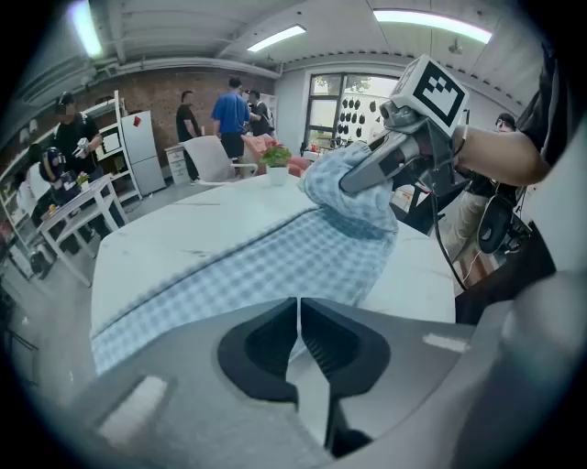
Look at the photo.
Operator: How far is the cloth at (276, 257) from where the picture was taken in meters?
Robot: 0.225 m
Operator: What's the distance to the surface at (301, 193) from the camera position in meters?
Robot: 0.436 m
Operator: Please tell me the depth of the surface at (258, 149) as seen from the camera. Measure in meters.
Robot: 1.266 m
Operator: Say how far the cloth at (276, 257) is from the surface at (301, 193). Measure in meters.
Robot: 0.270 m
